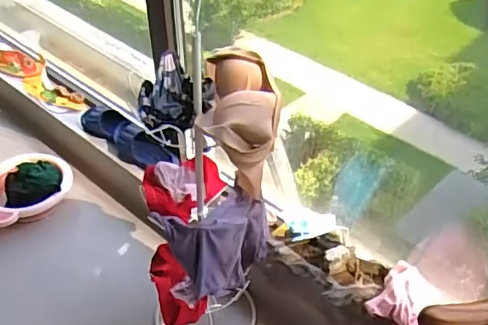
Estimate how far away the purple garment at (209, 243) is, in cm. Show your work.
Opposite edges: (166, 242), (266, 212)
Physical size ≈ 23.7 cm
Size in the image = √((266 - 166)² + (242 - 212)²) = 104 px
Focal length ≈ 530 px
Depth = focal length × physical size / size in the image = 530 × 23.7 / 104 = 120.8 cm
